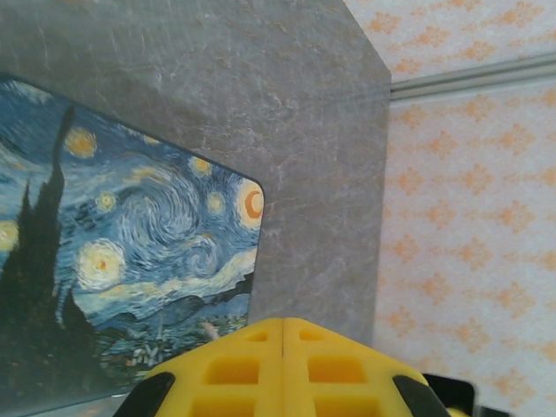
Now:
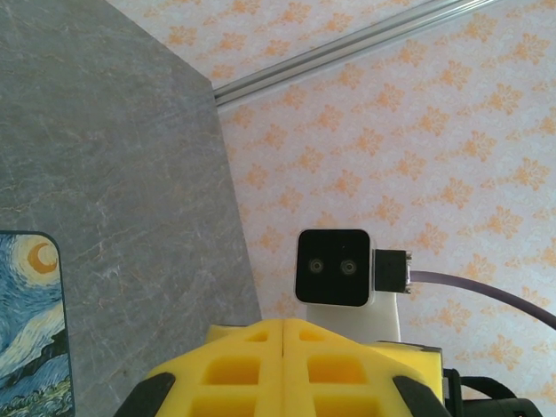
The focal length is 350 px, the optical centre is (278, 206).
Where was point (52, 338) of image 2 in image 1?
[244, 276]
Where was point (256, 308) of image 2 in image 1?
[371, 312]
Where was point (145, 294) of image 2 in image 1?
[291, 262]
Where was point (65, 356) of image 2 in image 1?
[248, 296]
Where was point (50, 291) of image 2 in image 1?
[251, 235]
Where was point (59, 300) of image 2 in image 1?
[255, 246]
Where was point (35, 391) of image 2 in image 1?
[225, 317]
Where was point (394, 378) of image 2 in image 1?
on the gripper
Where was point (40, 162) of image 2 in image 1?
[249, 117]
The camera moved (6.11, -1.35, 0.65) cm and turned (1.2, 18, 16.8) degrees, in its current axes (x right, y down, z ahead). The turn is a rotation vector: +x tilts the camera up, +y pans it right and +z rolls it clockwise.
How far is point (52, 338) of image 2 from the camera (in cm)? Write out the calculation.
Match in image 1: (244, 276)
Lens distortion: small
Without the rotation = (244, 276) rotated by (-1.2, -18, -16.8) degrees = (152, 313)
Disparity in x = 152 - 52 = 100 px
Pixels from centre = 152 - 278 = -126 px
Depth = (focal length * move right - pixels from centre * move ahead) / disparity = (350 * 6.11 - (-126) * 0.65) / 100 = (2138.5 - (-81.9)) / 100 = 2220.4 / 100 = 22.2 cm
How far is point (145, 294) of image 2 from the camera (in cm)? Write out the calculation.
Match in image 1: (291, 262)
Lens distortion: small
Without the rotation = (291, 262) rotated by (-1.2, -18, -16.8) degrees = (198, 281)
Disparity in x = 198 - 145 = 53 px
Pixels from centre = 198 - 278 = -80 px
Depth = (focal length * move right - pixels from centre * move ahead) / disparity = (350 * 6.11 - (-80) * 0.65) / 53 = (2138.5 - (-52)) / 53 = 2190.5 / 53 = 41.3 cm
